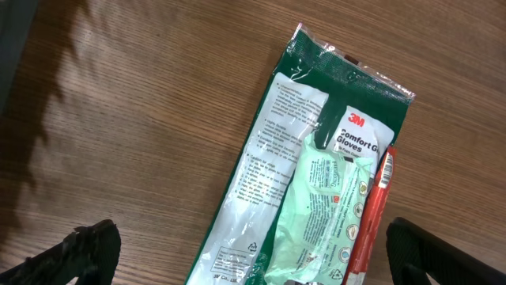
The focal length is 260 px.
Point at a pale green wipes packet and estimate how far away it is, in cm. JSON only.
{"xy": [319, 222], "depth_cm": 20.0}
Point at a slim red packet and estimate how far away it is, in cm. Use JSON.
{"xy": [376, 200], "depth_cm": 23.6}
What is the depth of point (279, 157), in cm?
22.4
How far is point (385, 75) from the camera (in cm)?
25.8
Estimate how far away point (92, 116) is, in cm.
21.2
